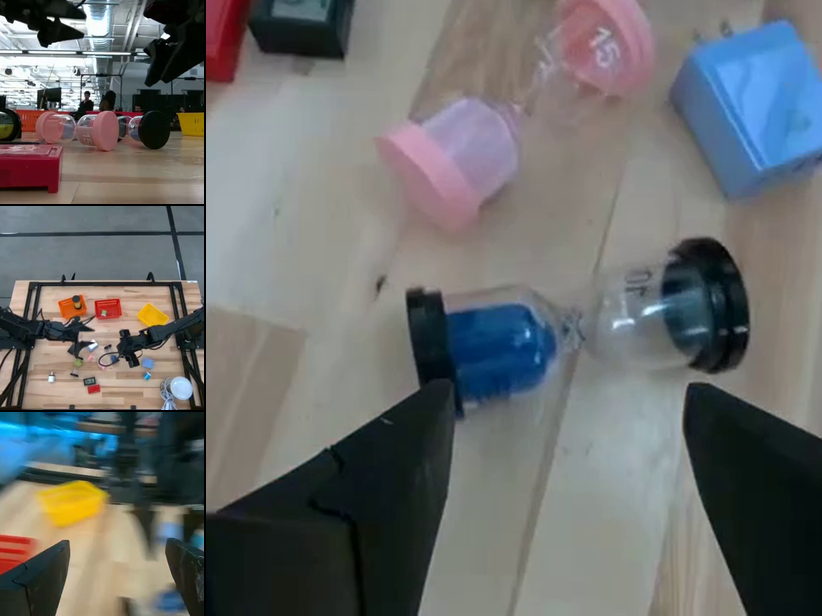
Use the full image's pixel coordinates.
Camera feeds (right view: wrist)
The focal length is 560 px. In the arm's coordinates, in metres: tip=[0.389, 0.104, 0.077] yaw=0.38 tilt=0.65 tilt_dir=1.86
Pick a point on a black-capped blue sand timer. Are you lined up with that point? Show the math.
Black-capped blue sand timer: pixel (572, 334)
Spot straight below the gripper: (530, 432)
Offset right in the picture ~ 0.012 m
Offset up in the picture ~ 0.031 m
Picture right, in the arm's axes = (cos(yaw), sin(yaw)) = (cos(0.38), sin(0.38)) = (0.929, 0.371)
Picture up, in the arm's axes = (-sin(yaw), cos(yaw)) = (-0.371, 0.929)
Move = offset right * picture right + offset up * picture up = 0.012 * (0.929, 0.371) + 0.031 * (-0.371, 0.929) = (0.000, 0.033) m
Goal = tip + move = (0.389, 0.104) + (0.000, 0.033) = (0.389, 0.137) m
Distance to move = sqrt(0.000**2 + 0.033**2) = 0.033 m
Lined up (within 0.02 m)? 0.033 >= 0.02, so no
